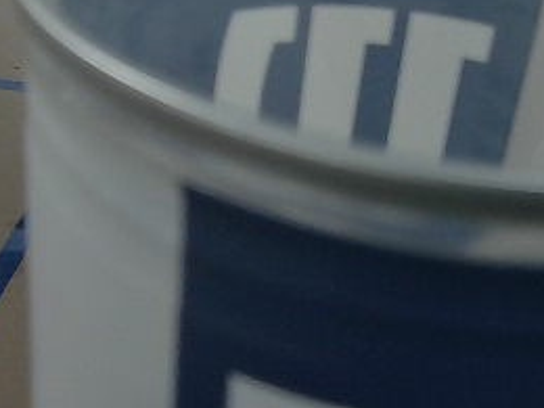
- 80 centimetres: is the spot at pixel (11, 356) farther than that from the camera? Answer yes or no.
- No
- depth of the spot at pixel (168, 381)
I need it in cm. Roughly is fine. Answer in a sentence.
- From the lens, the spot at pixel (168, 381) is about 16 centimetres away.
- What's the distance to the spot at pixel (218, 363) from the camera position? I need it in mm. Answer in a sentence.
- In camera coordinates, the spot at pixel (218, 363) has a depth of 152 millimetres.
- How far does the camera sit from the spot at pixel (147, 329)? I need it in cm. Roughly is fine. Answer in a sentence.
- The estimated depth of the spot at pixel (147, 329) from the camera is 15 centimetres.
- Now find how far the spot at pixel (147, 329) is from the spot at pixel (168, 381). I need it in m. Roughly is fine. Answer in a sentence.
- The estimated distance from the spot at pixel (147, 329) to the spot at pixel (168, 381) is 0.01 metres.
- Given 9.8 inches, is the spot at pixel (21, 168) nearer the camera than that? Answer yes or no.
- No
